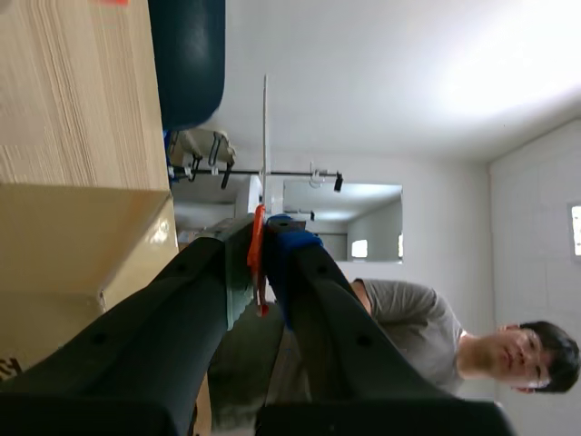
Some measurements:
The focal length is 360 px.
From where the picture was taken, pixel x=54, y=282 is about 14.8 cm away.
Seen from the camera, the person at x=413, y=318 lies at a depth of 87.7 cm.
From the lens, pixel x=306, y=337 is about 8.9 cm away.
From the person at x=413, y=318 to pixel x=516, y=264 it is 172.5 cm.
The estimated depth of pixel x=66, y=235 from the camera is 17.5 cm.
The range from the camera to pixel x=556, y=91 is 161.3 cm.
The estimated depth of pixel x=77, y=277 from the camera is 15.1 cm.
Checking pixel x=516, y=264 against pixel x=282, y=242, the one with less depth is pixel x=282, y=242.
